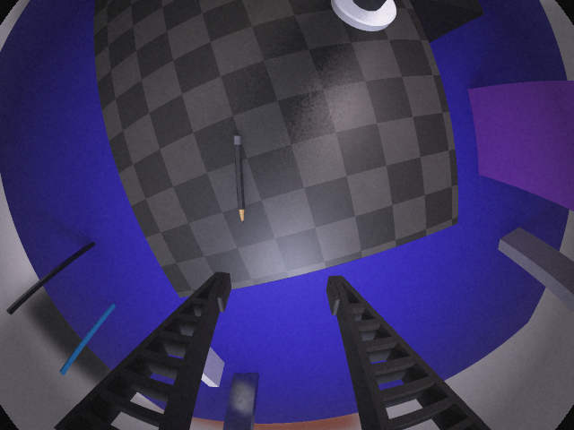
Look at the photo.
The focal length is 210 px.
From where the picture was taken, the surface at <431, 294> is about 154.3 centimetres away.
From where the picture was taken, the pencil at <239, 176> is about 26.1 centimetres away.
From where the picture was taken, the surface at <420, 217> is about 28.7 centimetres away.
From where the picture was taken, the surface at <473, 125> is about 104.6 centimetres away.
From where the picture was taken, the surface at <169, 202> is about 28.2 centimetres away.
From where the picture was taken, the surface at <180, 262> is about 31.8 centimetres away.
